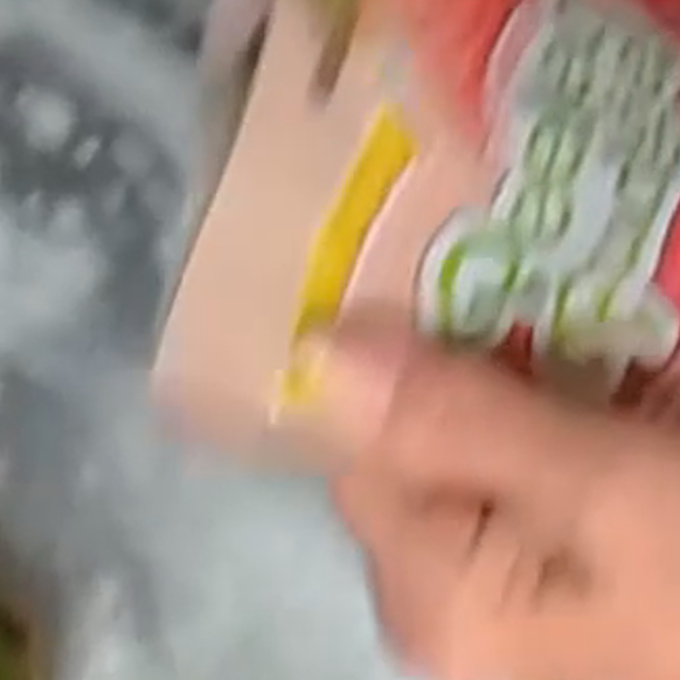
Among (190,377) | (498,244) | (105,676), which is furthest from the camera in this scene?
(105,676)

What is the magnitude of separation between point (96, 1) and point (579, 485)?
0.320 metres

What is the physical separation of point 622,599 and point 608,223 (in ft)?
0.251

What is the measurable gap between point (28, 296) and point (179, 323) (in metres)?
0.243

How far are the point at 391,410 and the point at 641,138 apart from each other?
81mm

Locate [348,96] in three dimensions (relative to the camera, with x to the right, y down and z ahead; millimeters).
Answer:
(1, -44, 242)

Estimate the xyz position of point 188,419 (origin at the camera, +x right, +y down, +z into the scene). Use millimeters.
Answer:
(-27, 14, 241)

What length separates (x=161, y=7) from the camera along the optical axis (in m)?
0.483

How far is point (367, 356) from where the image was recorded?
25.0 cm

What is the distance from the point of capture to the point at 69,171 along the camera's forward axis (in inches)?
18.67

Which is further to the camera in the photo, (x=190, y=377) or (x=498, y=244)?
(x=498, y=244)

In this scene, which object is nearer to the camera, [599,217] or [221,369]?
[221,369]

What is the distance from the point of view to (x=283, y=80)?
0.236 metres

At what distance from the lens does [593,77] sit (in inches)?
10.68

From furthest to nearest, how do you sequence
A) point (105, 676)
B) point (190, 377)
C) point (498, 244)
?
point (105, 676) > point (498, 244) > point (190, 377)

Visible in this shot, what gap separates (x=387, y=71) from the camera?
24.4cm

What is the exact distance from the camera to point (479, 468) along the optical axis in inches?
9.65

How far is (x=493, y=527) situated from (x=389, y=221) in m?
0.059

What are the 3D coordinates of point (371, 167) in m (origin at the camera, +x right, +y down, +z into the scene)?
(0.006, -0.032, 0.247)

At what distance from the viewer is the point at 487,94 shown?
0.835 feet

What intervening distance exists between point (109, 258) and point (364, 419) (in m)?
0.236

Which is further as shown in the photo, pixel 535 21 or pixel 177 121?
pixel 177 121

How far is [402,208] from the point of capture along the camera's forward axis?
251 millimetres
